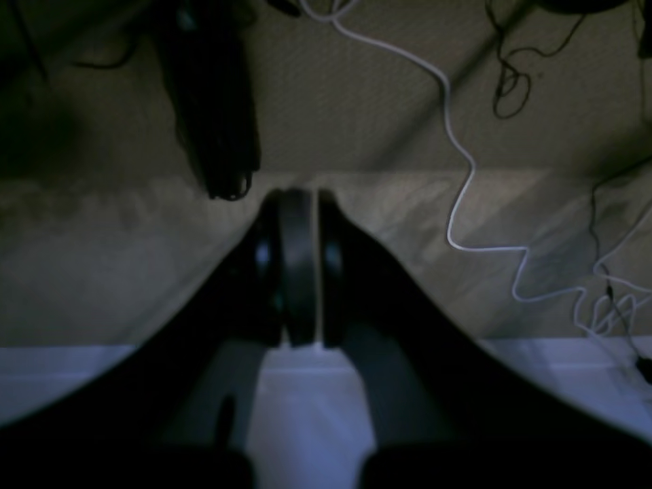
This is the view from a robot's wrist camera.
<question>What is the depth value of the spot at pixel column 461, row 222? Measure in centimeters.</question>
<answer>84.6</answer>
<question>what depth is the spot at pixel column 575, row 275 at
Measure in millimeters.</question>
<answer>997</answer>
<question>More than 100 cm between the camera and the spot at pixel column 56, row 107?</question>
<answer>No.</answer>
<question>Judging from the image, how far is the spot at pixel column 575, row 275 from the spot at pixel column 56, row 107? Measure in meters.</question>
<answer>1.216</answer>
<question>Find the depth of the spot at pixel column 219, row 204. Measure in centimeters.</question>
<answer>76.3</answer>
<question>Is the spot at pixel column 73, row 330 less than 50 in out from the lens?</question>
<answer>Yes.</answer>
